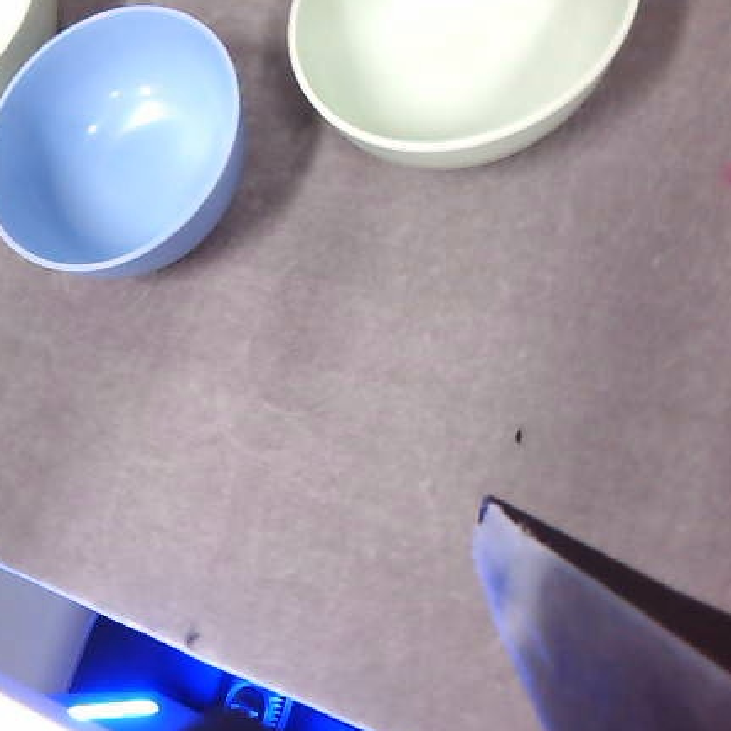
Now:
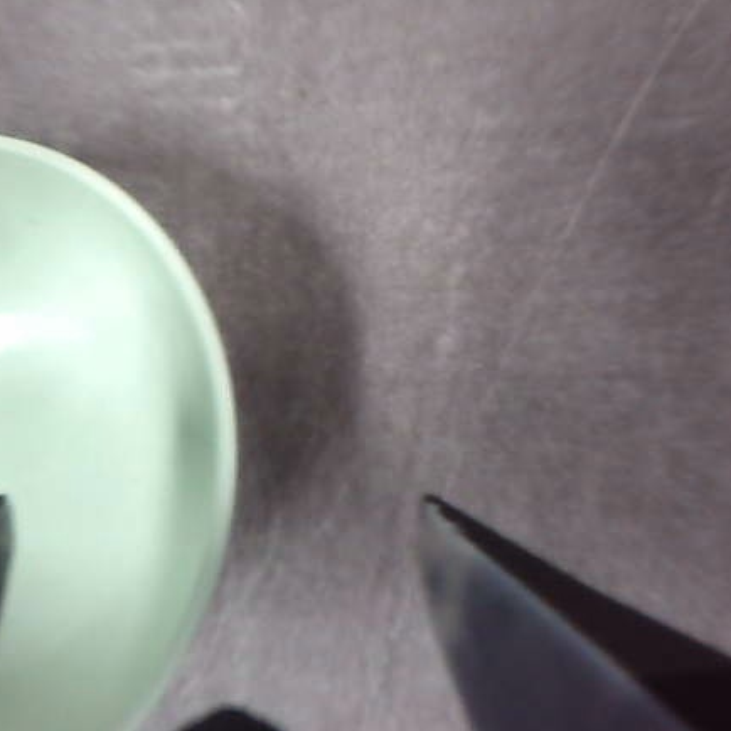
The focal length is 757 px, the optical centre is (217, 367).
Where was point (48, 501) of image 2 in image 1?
[466, 86]
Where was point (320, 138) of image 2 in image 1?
out of view
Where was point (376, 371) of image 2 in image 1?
[684, 37]
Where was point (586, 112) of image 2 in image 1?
out of view
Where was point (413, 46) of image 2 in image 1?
out of view
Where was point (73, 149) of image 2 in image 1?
out of view
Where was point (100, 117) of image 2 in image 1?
out of view
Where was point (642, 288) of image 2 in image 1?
out of view
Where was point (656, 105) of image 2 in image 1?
out of view
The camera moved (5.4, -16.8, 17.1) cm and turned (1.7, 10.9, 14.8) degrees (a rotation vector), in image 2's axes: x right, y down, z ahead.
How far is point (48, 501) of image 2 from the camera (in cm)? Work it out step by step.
In image 1: (466, 86)
Lens distortion: small
Without the rotation = (466, 86) rotated by (-1.7, -10.9, -14.8) degrees = (241, 86)
Disparity in y = 86 - 501 = -415 px
Pixels from centre = 86 - 367 = -281 px
Depth = (focal length · move down - pixels from centre · move ahead) / disparity = (757 · (-16.8) - (-281) · 17.1) / (-415) = (-12717.6 - (-4805.1)) / (-415) = -7912.5 / (-415) = 19.1 cm
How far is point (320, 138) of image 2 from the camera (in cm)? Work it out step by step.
In image 1: out of view, so can't triangulate
Estimated depth ≈ 19.7 cm
